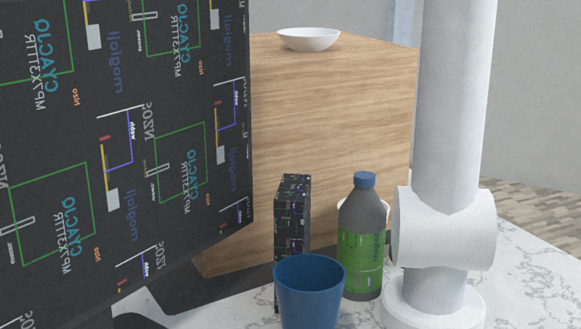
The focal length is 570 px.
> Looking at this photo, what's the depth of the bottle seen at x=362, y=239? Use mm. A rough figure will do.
772mm
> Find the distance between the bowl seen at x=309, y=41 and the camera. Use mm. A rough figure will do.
865mm
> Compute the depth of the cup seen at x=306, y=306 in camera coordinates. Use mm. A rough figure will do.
664mm
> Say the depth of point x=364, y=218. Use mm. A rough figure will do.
763mm
